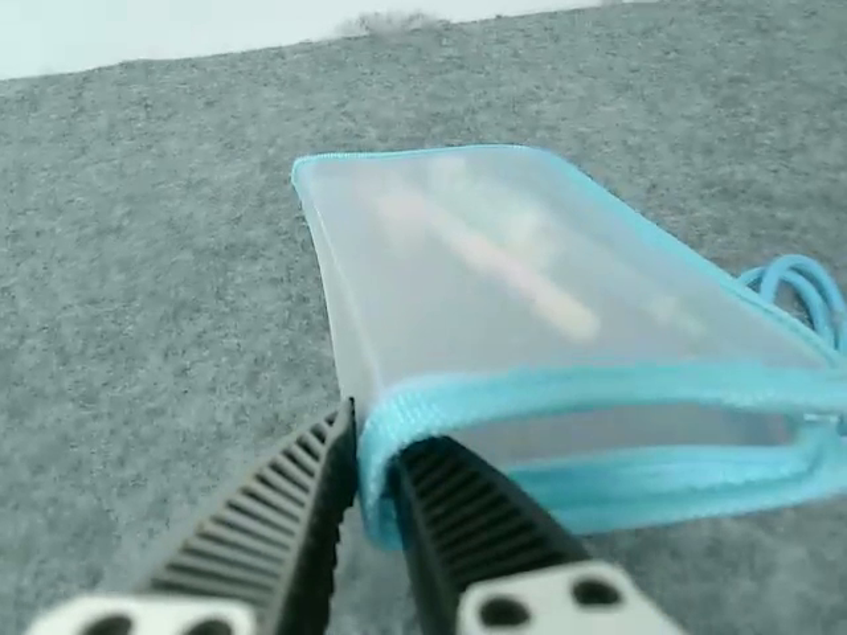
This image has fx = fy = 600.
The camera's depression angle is 54°.
